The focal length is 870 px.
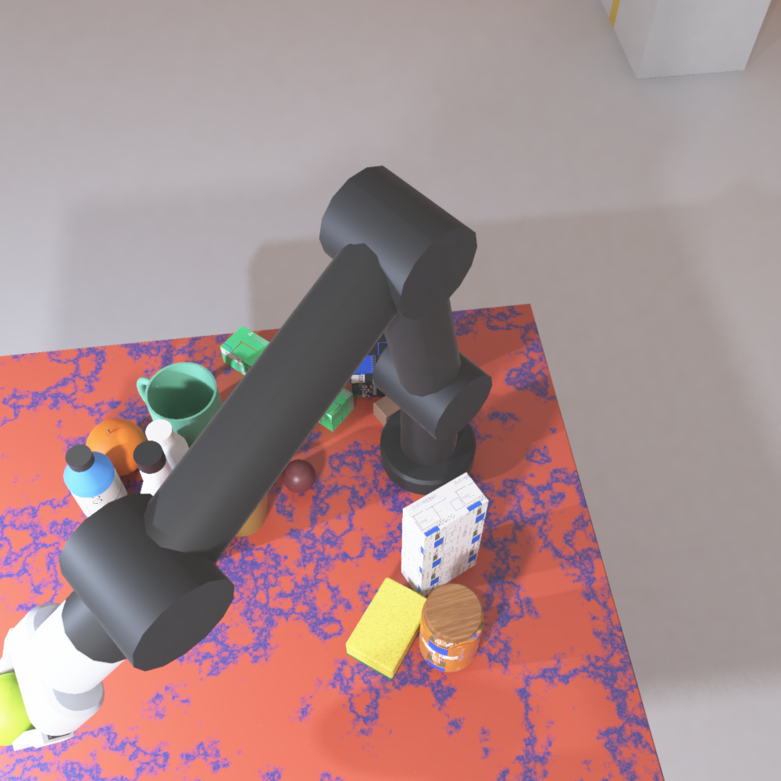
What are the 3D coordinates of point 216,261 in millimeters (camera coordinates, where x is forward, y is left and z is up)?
(2276, 453, 337)

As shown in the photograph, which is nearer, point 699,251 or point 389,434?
point 389,434

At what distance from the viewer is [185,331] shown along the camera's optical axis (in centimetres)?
214.5

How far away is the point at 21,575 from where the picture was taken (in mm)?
1059

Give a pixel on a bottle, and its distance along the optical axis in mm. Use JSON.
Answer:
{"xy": [91, 479], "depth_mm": 1019}

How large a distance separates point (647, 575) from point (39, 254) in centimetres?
170.0

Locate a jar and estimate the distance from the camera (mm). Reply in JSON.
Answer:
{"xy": [451, 627], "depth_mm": 908}

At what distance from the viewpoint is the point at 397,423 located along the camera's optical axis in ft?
3.740

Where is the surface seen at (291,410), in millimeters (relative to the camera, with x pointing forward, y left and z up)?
(699, 79, -16)

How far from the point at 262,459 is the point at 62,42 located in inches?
102.42

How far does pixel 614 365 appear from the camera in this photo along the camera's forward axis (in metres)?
2.086

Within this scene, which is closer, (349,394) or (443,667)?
(443,667)

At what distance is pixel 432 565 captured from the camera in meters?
0.977

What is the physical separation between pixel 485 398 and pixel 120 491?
46.0 centimetres

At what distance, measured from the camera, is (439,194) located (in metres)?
2.416

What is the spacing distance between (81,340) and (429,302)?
5.168 ft

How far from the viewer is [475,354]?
1.246 metres

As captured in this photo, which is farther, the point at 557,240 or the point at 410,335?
the point at 557,240

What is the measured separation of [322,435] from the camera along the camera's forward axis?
46.10 inches
